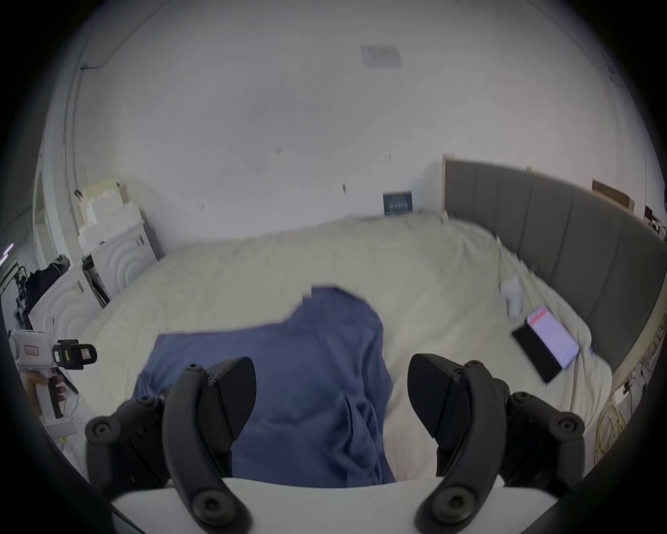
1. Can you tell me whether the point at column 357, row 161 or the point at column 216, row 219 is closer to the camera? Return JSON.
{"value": "point at column 357, row 161"}
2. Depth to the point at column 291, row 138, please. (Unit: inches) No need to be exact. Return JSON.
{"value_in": 37}
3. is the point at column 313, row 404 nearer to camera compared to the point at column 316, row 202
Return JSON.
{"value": true}
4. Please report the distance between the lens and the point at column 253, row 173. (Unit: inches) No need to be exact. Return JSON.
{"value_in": 41}
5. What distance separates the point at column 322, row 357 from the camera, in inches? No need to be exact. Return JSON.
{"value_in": 14}
